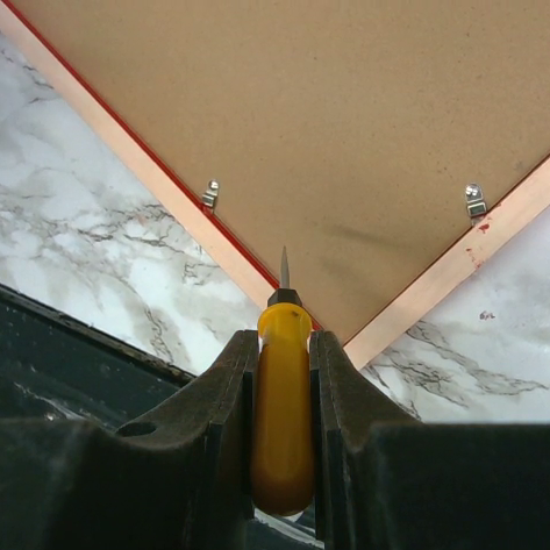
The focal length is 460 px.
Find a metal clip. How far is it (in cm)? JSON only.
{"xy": [473, 192], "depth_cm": 21.9}
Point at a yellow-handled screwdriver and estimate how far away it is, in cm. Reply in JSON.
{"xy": [283, 462], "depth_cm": 9.7}
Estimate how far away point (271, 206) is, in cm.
25.5
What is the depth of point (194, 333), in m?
0.30
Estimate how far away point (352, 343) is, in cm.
25.4
